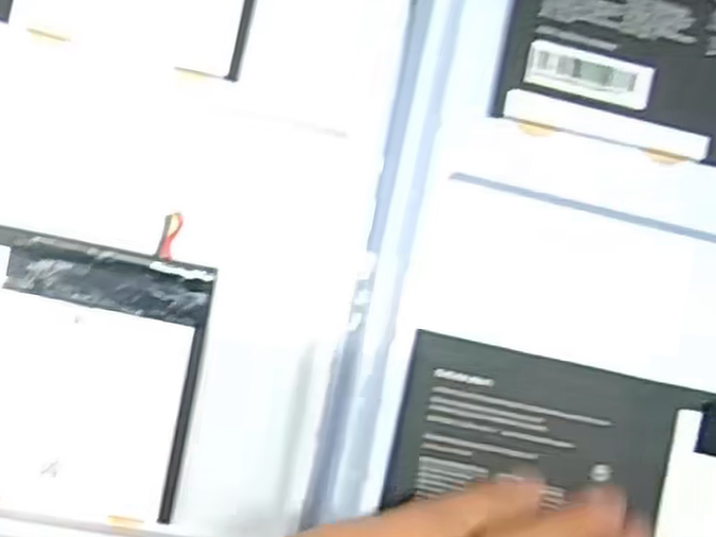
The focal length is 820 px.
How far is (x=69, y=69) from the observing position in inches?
10.99

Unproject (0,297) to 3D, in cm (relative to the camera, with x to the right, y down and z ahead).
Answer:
(-12.2, 1.0, 26.8)

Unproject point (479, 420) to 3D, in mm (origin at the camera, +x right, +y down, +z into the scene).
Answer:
(41, 53, 285)

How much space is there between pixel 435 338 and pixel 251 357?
6.4 centimetres

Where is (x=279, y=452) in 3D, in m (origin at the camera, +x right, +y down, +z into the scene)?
(-0.028, 0.066, 0.286)

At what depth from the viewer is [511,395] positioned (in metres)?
0.29

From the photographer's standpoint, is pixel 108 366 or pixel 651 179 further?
pixel 651 179

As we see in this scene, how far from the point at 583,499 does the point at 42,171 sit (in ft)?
0.71

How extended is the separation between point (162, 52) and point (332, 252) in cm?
9.2

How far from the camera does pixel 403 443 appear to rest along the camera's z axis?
27.8cm

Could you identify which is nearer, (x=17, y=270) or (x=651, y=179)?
(x=17, y=270)

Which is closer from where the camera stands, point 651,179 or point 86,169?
point 86,169

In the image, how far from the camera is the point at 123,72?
0.28 m

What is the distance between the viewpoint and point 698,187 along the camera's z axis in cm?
31.2

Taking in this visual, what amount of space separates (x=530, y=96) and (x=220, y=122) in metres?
0.11

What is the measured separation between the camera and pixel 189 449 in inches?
11.14

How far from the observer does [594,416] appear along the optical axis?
29.5cm

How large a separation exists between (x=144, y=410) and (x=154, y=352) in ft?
0.07

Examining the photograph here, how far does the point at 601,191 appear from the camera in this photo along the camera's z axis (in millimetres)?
306

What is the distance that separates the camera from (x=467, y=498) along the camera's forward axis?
274mm

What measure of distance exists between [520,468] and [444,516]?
35 mm
